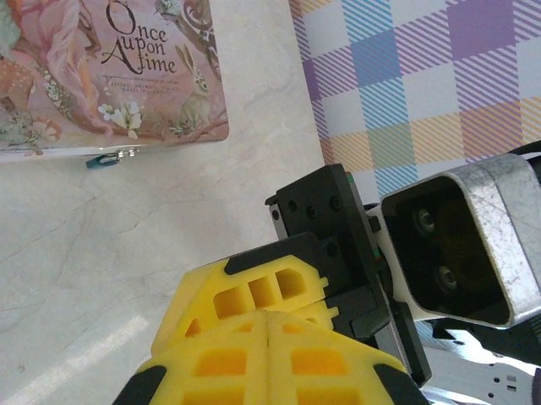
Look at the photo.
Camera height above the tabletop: 0.35 m
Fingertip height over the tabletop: 0.29 m
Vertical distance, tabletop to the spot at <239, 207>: 0.00 m
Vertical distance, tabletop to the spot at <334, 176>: 0.28 m
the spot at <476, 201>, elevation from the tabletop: 0.34 m
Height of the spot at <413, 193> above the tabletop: 0.32 m
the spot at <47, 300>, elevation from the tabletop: 0.00 m
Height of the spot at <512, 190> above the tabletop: 0.35 m
